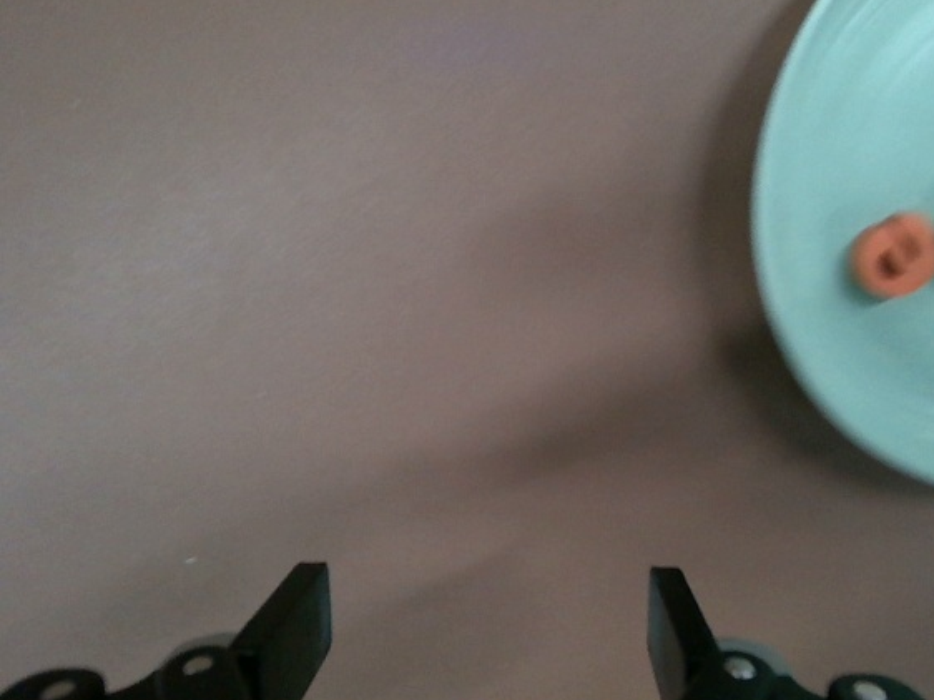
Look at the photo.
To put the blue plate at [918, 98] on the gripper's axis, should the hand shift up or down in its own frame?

Go up.

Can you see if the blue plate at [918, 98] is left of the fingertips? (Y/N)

N.

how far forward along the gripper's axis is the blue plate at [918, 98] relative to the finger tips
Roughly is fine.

Roughly 2 inches ahead of the tips.

